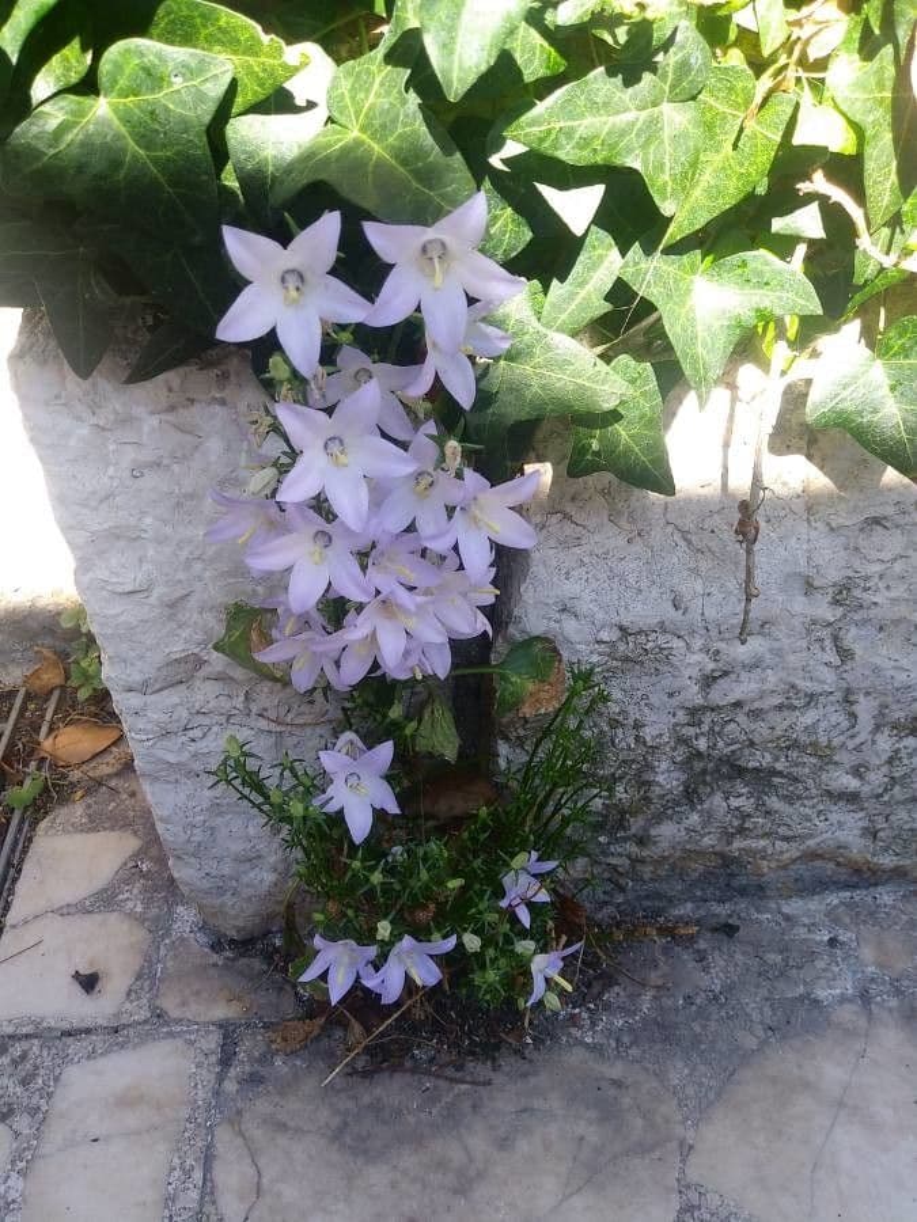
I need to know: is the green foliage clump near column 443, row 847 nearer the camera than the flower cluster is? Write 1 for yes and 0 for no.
0

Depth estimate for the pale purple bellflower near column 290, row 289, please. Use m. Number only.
0.739

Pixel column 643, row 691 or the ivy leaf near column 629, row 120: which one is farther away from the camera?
pixel column 643, row 691

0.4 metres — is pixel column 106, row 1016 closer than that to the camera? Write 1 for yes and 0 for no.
0

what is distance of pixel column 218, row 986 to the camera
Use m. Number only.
1.039

